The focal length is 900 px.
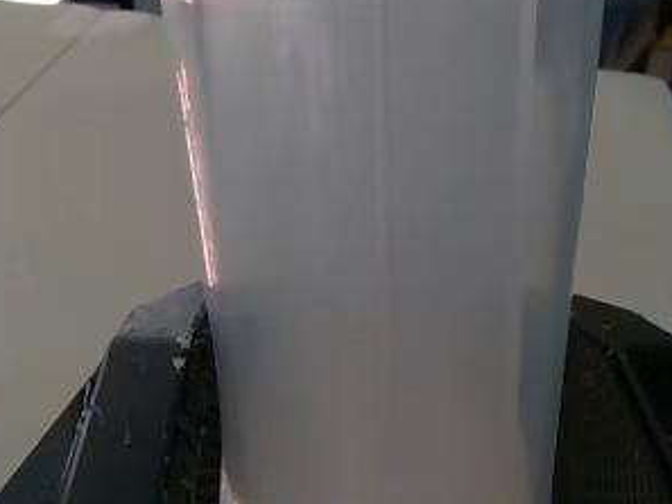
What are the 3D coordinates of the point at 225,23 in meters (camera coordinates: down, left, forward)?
(-0.019, 0.009, 0.075)

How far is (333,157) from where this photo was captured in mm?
75

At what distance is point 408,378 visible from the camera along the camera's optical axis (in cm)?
8.1

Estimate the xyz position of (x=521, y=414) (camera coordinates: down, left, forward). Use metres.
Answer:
(0.015, -0.017, 0.084)

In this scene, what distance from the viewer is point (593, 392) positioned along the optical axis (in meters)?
0.077

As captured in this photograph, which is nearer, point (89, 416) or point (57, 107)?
point (89, 416)

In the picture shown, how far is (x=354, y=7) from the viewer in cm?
7.1

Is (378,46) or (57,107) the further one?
(57,107)

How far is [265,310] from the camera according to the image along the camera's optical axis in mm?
82

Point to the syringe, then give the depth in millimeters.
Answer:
(385, 265), 77 millimeters

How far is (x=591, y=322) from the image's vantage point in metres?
0.081

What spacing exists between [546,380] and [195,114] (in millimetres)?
40

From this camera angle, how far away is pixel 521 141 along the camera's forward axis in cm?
7.5

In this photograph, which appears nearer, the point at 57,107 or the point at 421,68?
the point at 421,68

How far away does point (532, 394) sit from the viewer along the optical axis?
8.3 centimetres

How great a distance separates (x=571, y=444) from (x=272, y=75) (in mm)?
43

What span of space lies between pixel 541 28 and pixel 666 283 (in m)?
0.355
